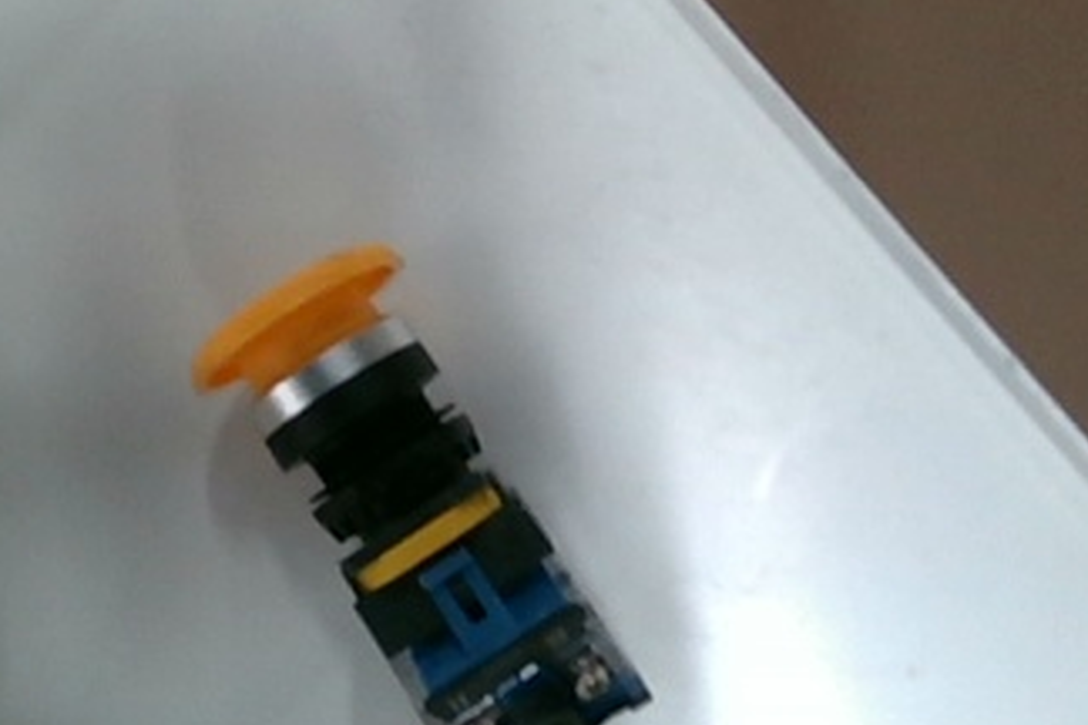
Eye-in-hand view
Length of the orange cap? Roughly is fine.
Maybe 4 centimeters.
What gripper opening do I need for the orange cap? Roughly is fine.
1 centimeter or so.
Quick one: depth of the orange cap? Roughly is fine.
19 centimeters from the camera.
